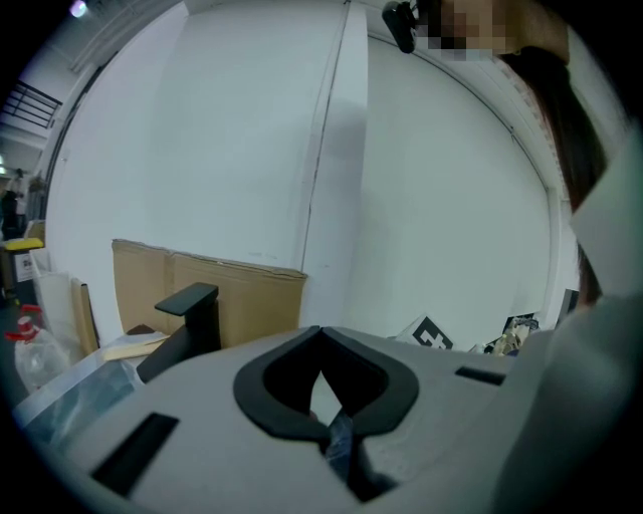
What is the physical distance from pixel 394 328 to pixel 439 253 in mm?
387

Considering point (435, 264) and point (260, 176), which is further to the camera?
point (435, 264)

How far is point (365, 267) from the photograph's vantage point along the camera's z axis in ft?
1.76

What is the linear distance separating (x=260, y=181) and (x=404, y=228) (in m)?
0.52

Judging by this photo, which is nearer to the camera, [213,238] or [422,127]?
[213,238]

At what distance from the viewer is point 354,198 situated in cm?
30.1

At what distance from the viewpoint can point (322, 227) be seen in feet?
0.98

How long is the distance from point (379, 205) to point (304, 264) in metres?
0.39

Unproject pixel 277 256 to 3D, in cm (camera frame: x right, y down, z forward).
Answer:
(-9.5, 0.4, 32.3)

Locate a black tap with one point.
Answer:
[185, 326]

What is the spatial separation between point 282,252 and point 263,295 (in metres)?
0.10

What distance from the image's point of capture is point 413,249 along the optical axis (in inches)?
21.96

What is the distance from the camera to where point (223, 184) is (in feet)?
0.97

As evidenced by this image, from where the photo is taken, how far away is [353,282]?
1.747 feet

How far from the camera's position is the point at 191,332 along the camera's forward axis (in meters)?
0.16

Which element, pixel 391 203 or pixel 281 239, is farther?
pixel 391 203

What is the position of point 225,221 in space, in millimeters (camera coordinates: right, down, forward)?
(-215, -75, 304)

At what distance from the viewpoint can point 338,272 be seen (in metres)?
0.31
